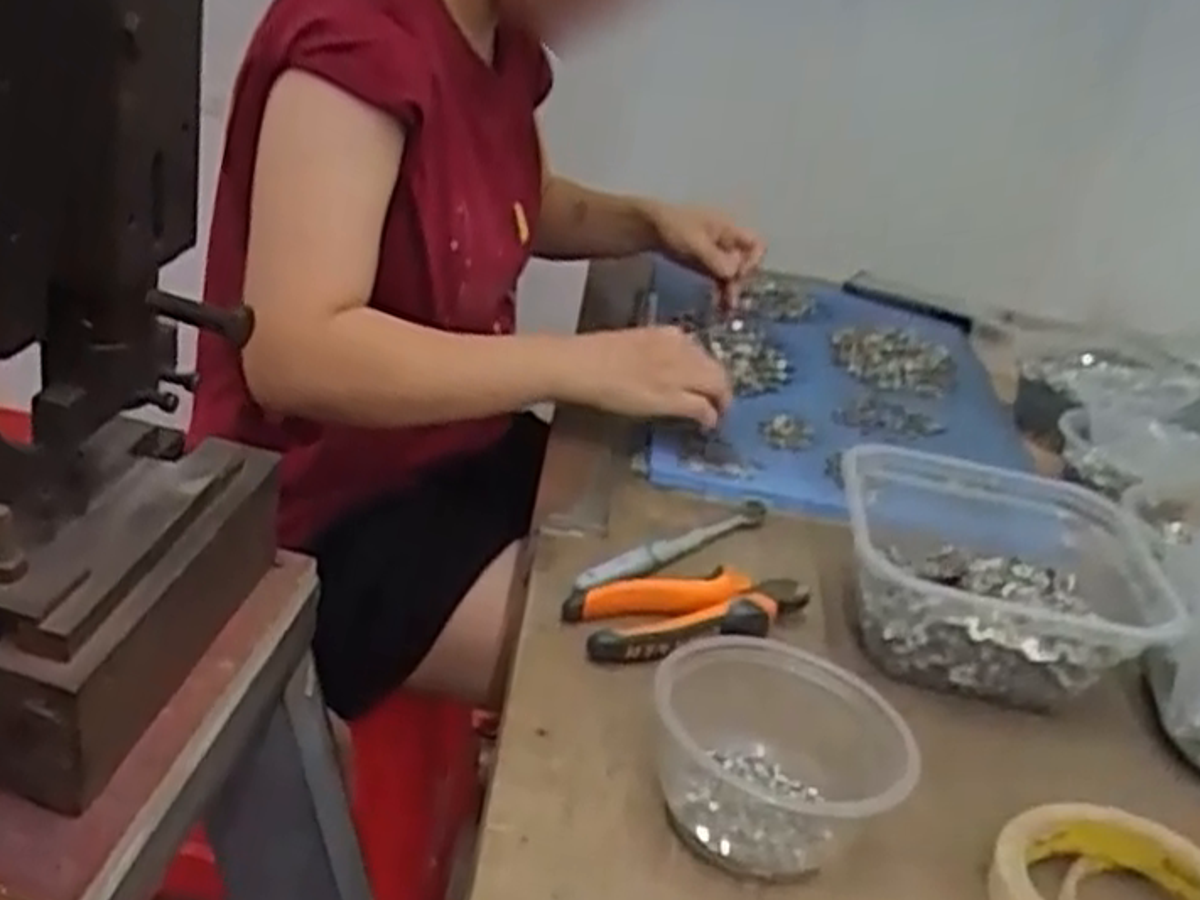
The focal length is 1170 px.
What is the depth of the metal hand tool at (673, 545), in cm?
74.3
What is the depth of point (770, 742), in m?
0.505
